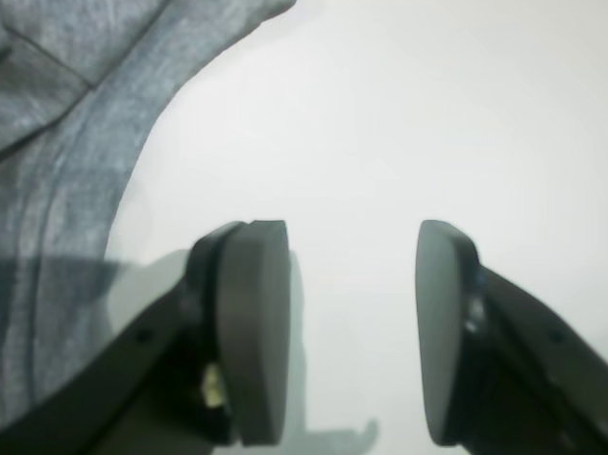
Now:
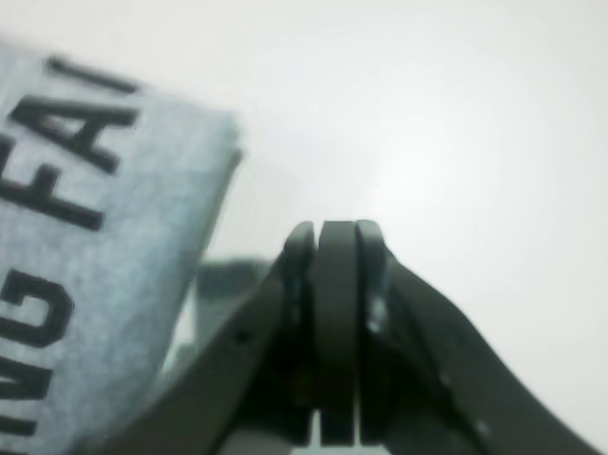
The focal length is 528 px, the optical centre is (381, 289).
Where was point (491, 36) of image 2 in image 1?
out of view
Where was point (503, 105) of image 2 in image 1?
out of view
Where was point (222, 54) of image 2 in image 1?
out of view
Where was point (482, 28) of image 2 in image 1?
out of view
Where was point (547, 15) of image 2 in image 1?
out of view
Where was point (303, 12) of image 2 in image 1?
out of view
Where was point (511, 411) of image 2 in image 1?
on the gripper
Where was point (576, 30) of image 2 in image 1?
out of view
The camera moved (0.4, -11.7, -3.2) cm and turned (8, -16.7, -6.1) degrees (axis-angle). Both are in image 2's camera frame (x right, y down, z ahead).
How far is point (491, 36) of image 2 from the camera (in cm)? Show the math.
Same point in image 1: out of view, so can't triangulate
Depth: about 19.6 cm
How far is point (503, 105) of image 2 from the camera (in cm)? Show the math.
Same point in image 1: out of view, so can't triangulate
Depth: about 20.0 cm
